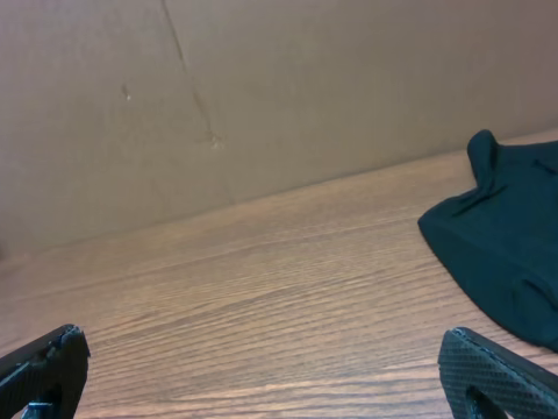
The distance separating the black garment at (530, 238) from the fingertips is 36.5 cm.
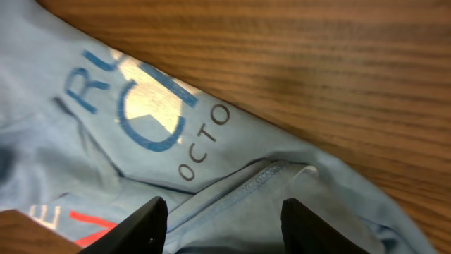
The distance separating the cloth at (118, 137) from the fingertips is 12.0 cm.
